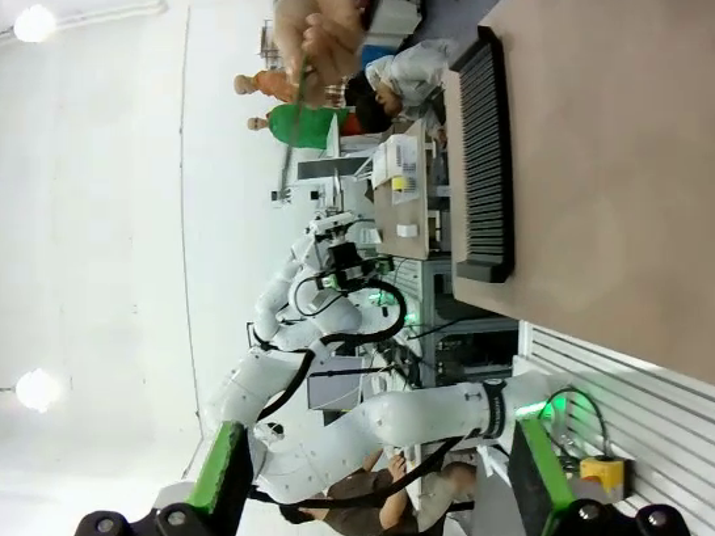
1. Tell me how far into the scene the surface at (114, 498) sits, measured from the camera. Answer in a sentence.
It's about 3.81 m away.
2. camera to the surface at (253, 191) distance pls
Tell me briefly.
Estimated at 5.43 m.
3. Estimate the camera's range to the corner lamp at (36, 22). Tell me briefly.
About 2.78 m.
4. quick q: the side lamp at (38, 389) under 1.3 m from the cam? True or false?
false
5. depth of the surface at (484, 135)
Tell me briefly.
Somewhere near 0.85 m.
